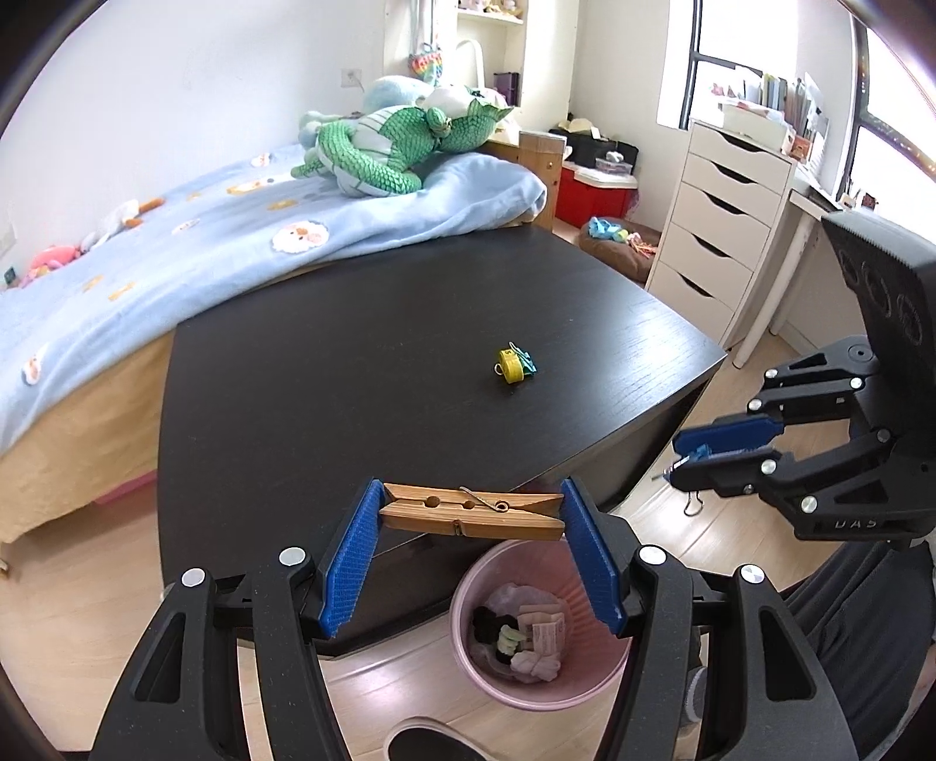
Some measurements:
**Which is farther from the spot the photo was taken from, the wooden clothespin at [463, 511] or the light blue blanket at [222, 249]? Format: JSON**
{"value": "light blue blanket"}

